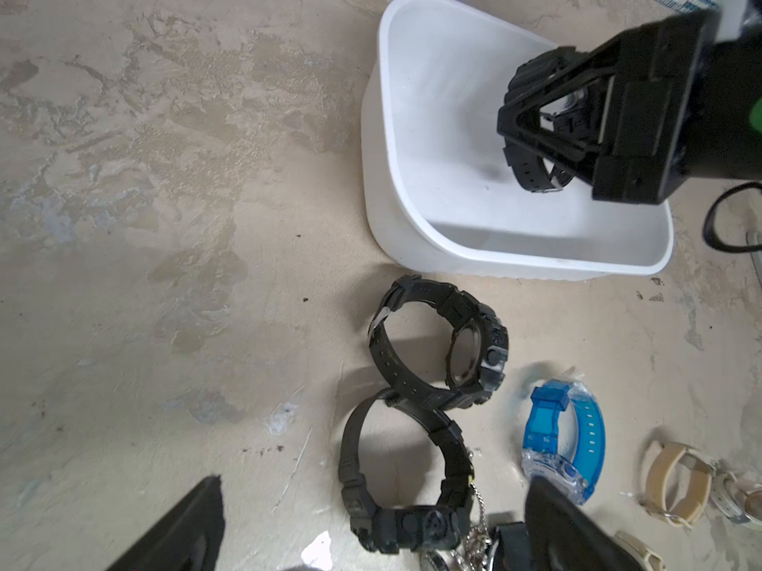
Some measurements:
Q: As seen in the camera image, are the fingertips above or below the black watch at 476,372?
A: Below.
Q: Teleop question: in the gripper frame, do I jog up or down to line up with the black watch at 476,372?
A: Down.
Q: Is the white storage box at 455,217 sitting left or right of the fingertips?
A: Right.
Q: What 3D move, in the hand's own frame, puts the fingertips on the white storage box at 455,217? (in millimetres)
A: Right by 61 mm / up by 20 mm / forward by 196 mm.
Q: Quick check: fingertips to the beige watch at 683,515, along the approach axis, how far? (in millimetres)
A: 108 mm.
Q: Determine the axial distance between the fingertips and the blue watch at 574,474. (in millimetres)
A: 80 mm.
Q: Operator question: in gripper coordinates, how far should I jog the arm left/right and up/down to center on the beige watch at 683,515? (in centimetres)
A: Right by 24.8 cm / down by 18.3 cm.
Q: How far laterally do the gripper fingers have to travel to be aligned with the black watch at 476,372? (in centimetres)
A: Right by 5.5 cm.
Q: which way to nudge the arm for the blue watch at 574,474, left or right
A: Right.
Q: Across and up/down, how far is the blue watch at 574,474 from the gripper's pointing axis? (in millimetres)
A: Right by 123 mm / down by 100 mm.
